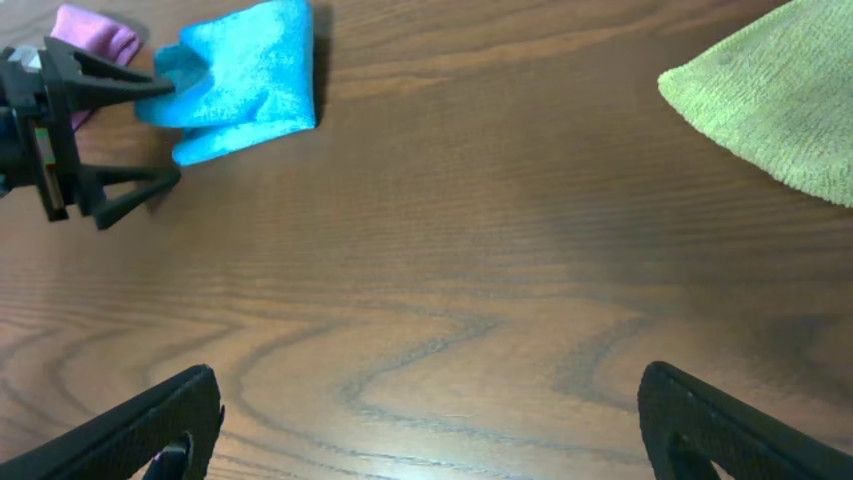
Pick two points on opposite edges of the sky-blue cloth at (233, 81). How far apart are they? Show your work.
Actual size ≈ 15.3 cm
Endpoints: (136, 112), (311, 57)
Size in pixels = √((311 − 136)² + (112 − 57)²) = 183 px
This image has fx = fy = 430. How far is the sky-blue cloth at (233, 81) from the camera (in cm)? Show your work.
Distance from the camera = focal length × actual size / size in pixels = 430 × 15.3 / 183 = 36.0 cm
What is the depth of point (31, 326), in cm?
41.7
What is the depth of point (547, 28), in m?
0.306
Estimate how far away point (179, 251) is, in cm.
37.4
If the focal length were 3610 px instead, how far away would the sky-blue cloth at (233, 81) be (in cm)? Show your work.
Distance from the camera = focal length × actual size / size in pixels = 3610 × 15.3 / 183 = 301.8 cm
